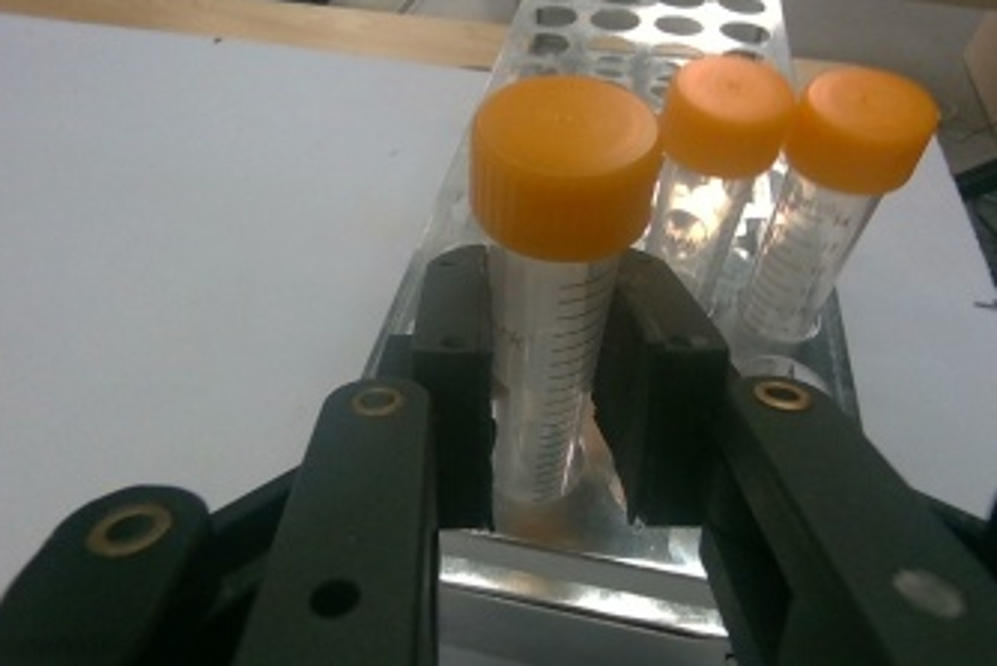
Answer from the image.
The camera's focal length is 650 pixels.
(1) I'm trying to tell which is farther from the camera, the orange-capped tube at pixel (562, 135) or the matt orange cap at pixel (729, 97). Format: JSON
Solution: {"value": "matt orange cap"}
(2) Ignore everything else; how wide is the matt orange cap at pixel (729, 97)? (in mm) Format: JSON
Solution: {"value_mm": 19}
